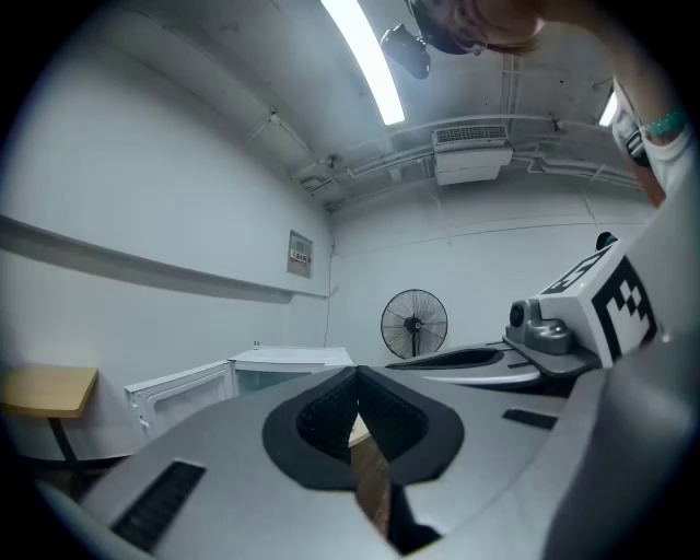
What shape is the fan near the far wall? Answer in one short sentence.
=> The fan is round.
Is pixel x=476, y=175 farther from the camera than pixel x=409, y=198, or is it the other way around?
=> pixel x=409, y=198
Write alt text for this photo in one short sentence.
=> A fisheye view over a grey and black gripper in a white-walled room with a fan and a white appliance.
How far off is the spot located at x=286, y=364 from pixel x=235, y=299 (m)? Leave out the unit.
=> 1.21
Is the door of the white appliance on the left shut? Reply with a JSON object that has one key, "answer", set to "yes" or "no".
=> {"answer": "no"}
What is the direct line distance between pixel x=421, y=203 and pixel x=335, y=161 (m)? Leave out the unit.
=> 1.35
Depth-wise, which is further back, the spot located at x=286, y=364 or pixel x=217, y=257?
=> pixel x=217, y=257
